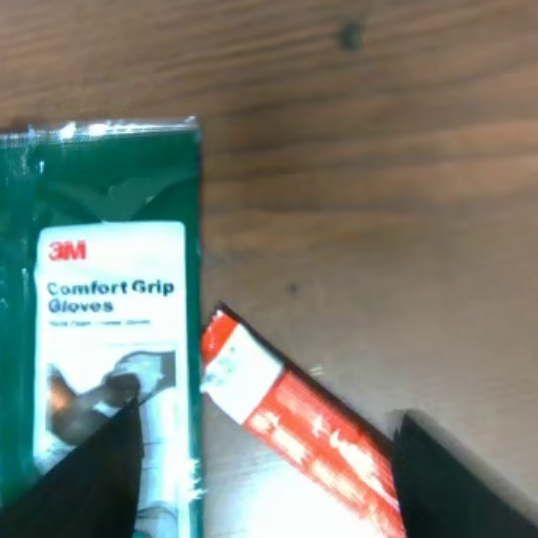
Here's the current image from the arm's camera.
Nudge the mint-green packet seen at column 41, row 247 a little leftward in the picture: are the red stick packet seen at column 267, row 396 and the mint-green packet seen at column 41, row 247 then closer together or further apart?
further apart

If the mint-green packet seen at column 41, row 247 is dragged toward the red stick packet seen at column 267, row 396, which side of the mint-green packet seen at column 41, row 247 leads, left or right?
right

